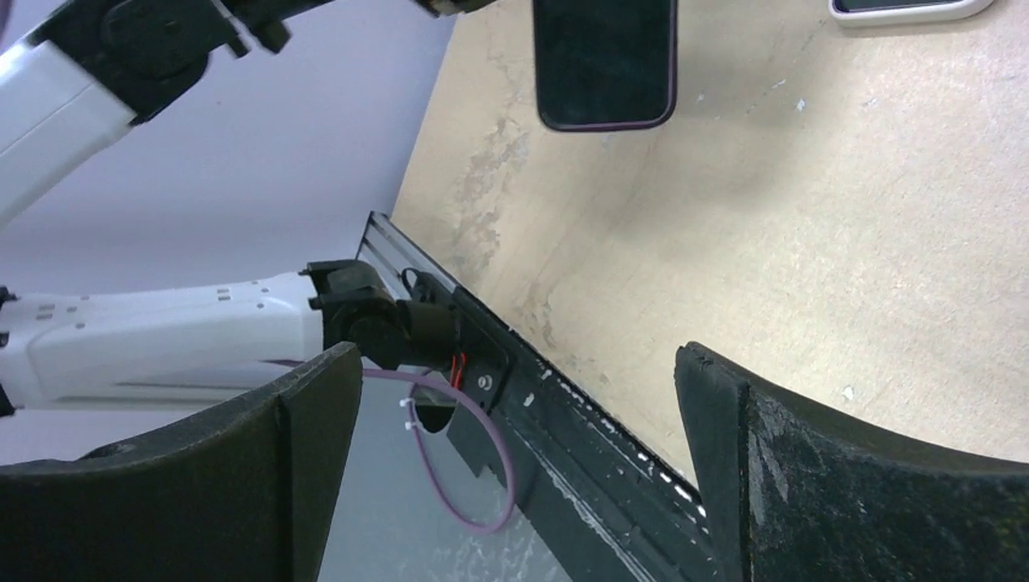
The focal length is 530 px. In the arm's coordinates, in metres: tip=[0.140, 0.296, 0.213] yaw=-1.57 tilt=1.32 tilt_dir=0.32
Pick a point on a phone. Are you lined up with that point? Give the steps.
Phone: pixel (606, 39)
Going straight down, the gripper lands at: (820, 393)
Offset right in the image ≈ -0.029 m
Offset up in the image ≈ 0.174 m
Image right, in the arm's axes = (cos(yaw), sin(yaw)) = (cos(-1.57), sin(-1.57)) = (0.001, -1.000)
Image up, in the arm's axes = (-sin(yaw), cos(yaw)) = (1.000, 0.001)
Move = offset right · image right + offset up · image up = -0.029 · (0.001, -1.000) + 0.174 · (1.000, 0.001) = (0.174, 0.029) m
New position = tip + move = (0.140, 0.296) + (0.174, 0.029) = (0.314, 0.325) m
Length of the move = √(0.174² + 0.029²) = 0.176 m
Lined up (within 0.02 m)? 0.176 ≥ 0.02, so no
